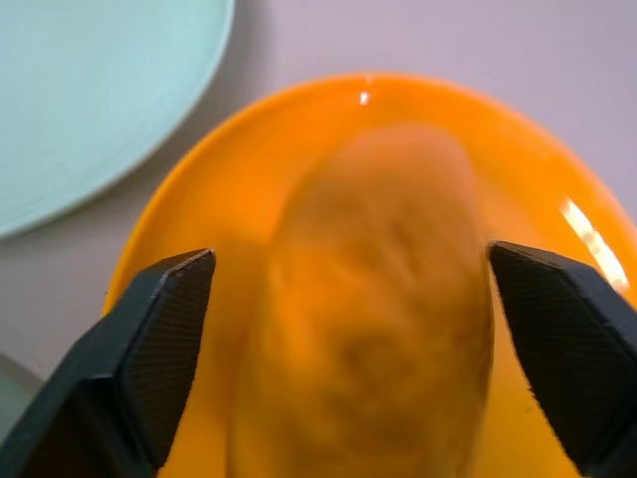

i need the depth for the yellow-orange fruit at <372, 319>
7.9 centimeters
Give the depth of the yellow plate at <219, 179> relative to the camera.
12.3 centimeters
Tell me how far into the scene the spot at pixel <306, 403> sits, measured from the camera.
7.7 centimeters
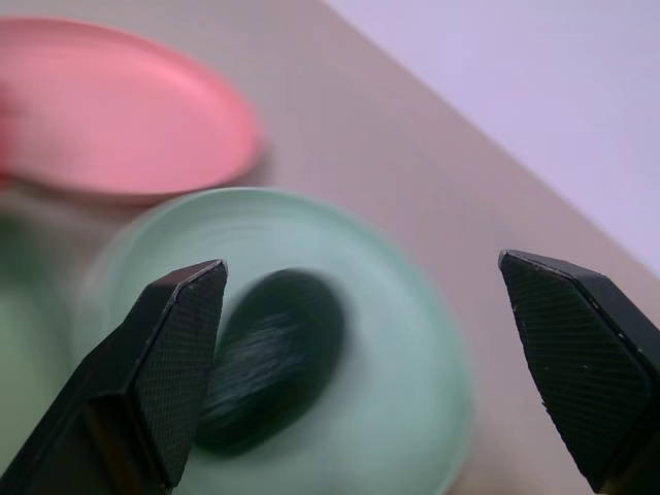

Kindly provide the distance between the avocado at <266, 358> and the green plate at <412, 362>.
10.6 centimeters
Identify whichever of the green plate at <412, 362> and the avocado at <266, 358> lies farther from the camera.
the green plate
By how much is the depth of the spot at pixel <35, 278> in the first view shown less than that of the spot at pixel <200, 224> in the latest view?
11.9 centimeters
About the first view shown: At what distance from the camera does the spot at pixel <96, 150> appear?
12.5 centimeters
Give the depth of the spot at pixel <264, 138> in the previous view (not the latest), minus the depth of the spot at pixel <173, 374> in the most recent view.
6.1 centimeters
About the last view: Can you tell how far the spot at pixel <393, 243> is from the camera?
31.4 centimeters
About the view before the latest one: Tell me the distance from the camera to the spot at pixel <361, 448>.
7.4 centimeters
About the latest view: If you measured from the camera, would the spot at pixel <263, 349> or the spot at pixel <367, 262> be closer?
the spot at pixel <263, 349>
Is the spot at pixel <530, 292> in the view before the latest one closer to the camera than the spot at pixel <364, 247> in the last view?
yes
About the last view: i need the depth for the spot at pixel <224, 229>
24.1 centimeters
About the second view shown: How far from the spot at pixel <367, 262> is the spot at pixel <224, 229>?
9.6 centimeters
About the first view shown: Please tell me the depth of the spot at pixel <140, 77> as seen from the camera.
14.0 centimeters
